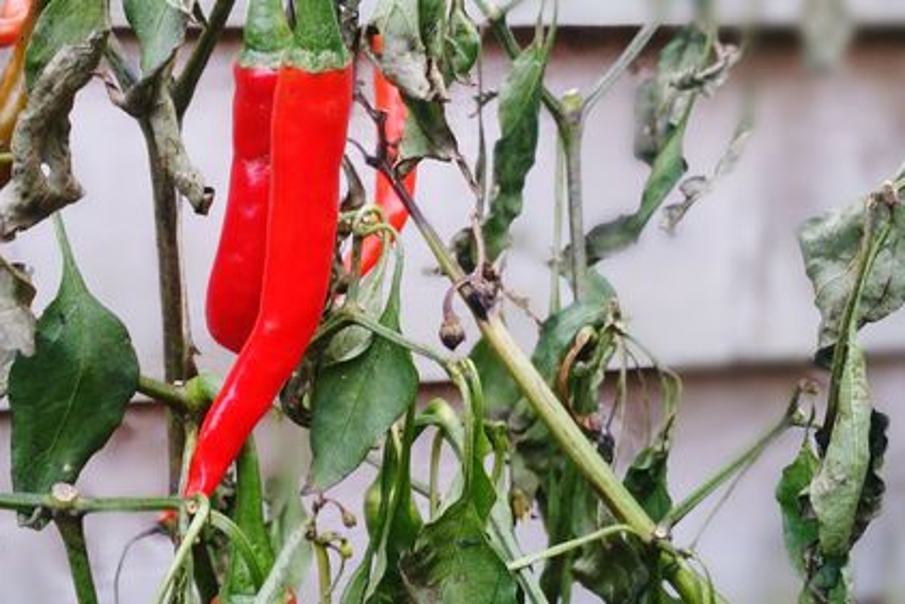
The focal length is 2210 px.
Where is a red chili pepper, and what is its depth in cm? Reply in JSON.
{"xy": [383, 185], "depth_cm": 57.6}
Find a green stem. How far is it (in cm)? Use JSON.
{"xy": [570, 547], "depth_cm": 52.1}
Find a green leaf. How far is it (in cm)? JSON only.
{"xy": [69, 385], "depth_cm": 49.8}
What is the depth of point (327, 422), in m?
0.51
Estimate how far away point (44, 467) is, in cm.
50.2
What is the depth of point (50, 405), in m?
0.50
